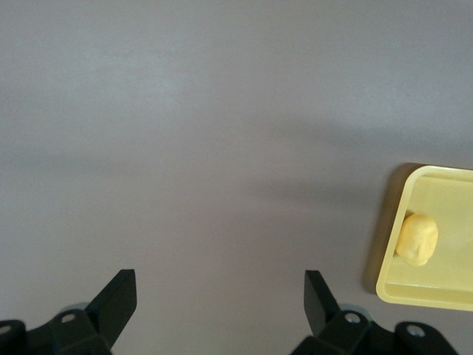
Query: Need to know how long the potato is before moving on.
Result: 8.7cm
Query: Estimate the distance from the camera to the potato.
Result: 45.7cm
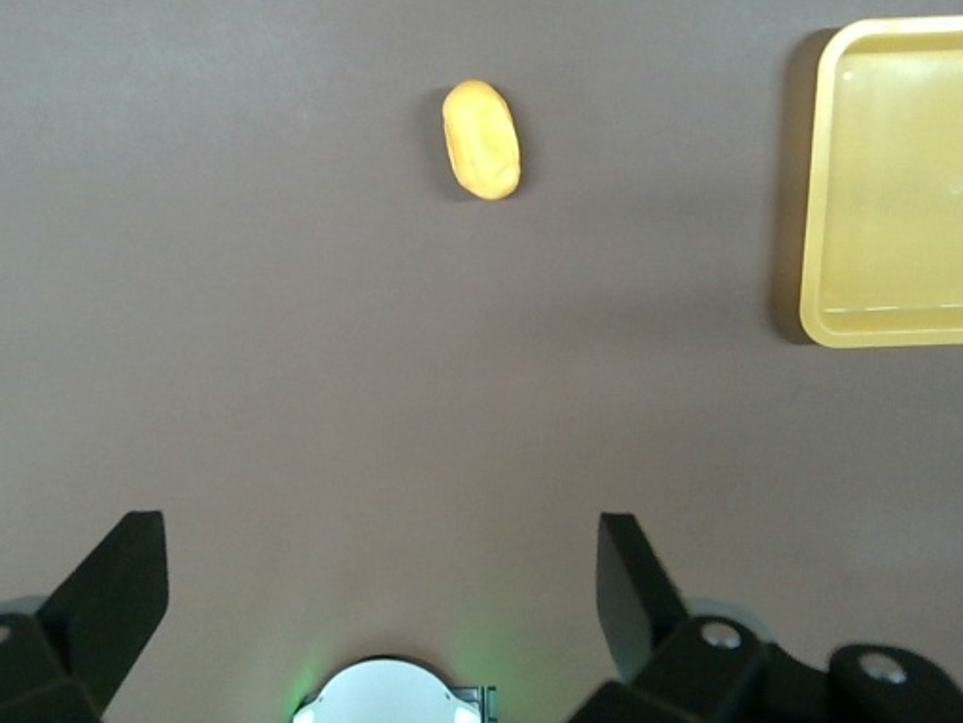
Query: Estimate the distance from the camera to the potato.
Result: 53.9cm
